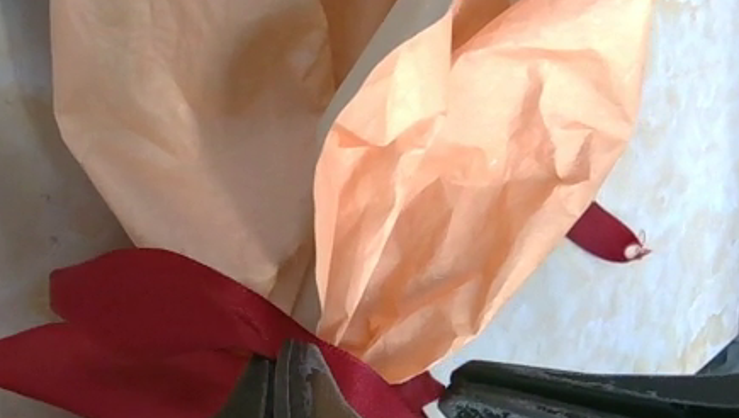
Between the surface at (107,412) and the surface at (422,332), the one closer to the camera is the surface at (107,412).
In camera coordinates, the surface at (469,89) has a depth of 19.8 cm.
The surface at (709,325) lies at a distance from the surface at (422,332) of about 41.0 cm.
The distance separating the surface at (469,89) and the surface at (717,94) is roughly 35.4 cm.
